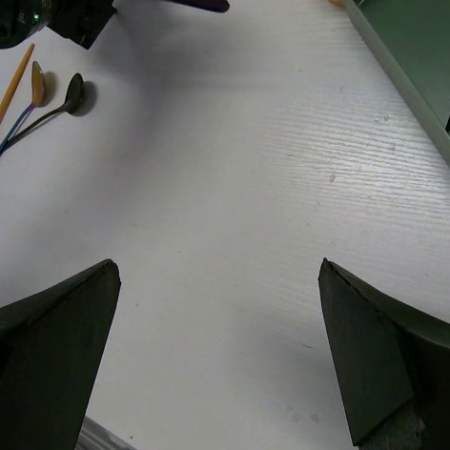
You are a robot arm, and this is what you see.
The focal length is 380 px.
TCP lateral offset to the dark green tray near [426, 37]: 0.14 meters to the right
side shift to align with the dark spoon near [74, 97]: 0.17 meters to the left
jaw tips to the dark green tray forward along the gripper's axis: 0.18 meters
